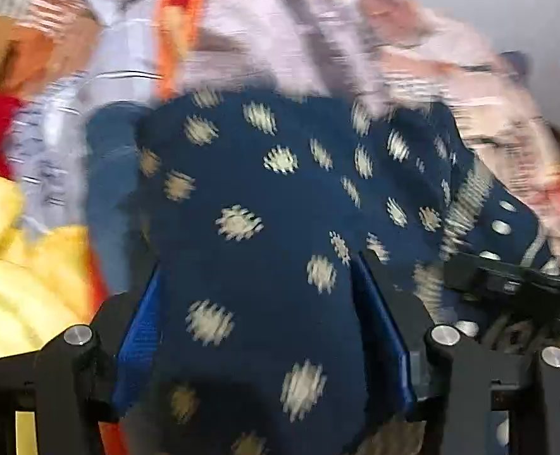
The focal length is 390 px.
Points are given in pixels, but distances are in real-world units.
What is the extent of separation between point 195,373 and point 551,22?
76.29 inches

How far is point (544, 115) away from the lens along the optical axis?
69.57 inches

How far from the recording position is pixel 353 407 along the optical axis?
89 mm

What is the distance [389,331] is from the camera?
0.085m

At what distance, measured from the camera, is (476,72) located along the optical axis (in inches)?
23.04

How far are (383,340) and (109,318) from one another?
0.210ft

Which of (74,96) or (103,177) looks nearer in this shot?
(103,177)

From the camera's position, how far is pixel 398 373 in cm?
7.6

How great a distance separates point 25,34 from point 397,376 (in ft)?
2.371

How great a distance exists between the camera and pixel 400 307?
91 mm

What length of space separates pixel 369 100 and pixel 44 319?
0.433 metres

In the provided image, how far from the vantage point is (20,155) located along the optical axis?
1.040 ft

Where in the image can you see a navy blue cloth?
(262,197)

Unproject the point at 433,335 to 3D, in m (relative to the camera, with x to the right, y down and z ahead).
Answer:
(0.033, 0.024, 0.078)

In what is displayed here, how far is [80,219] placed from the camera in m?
0.301

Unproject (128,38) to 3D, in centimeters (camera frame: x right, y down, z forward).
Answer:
(-16.1, -19.5, 35.0)

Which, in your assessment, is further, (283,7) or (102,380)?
(283,7)

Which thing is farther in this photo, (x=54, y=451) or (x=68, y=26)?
(x=68, y=26)
